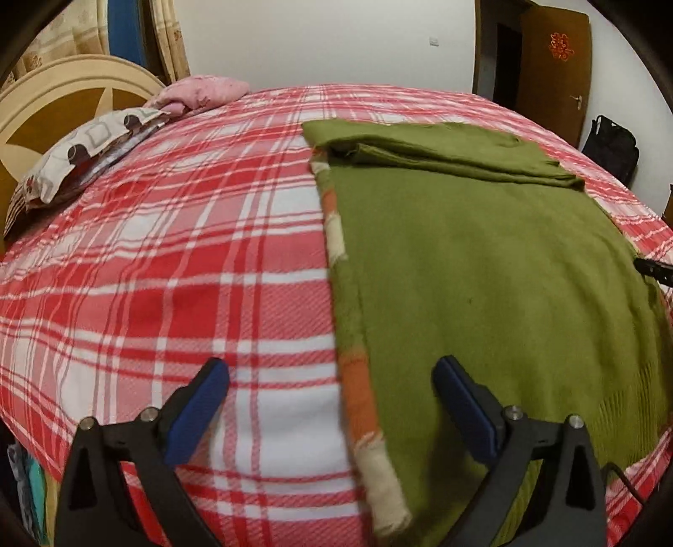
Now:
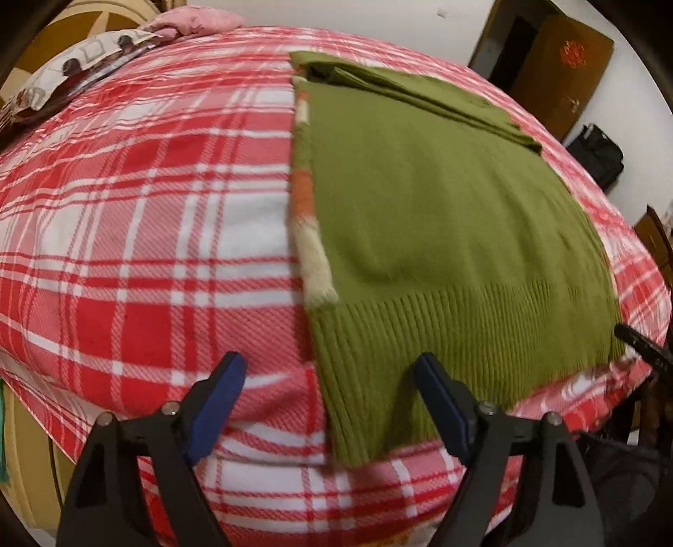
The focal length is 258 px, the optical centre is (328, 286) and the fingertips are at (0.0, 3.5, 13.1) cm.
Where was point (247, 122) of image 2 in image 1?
[268, 257]
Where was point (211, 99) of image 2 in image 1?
[220, 209]
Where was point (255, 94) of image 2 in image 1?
[271, 198]
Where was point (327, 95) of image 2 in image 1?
[356, 186]
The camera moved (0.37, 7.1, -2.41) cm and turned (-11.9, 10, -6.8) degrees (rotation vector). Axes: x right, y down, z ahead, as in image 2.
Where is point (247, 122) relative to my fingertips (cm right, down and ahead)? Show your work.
In image 1: (268, 257)
Lens distortion: too large to triangulate
Depth: about 16.1 cm
Right of the camera: about -6.3 cm
Down from the camera: about -12.6 cm
From the fingertips = (right, down, depth) - fingertips = (-6.3, -12.6, 16.1) - (0.0, 3.5, 13.1) = (-6.3, -16.1, 3.0) cm
Would closing now pinch that exact spot? no
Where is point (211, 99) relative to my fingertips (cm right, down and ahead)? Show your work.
In image 1: (220, 209)
Lens distortion: too large to triangulate
Depth: about 18.3 cm
Right of the camera: about -11.5 cm
Down from the camera: about -18.4 cm
From the fingertips = (right, down, depth) - fingertips = (-11.5, -18.4, 18.3) - (0.0, 3.5, 13.1) = (-11.5, -21.9, 5.2) cm
Would closing now pinch that exact spot? no
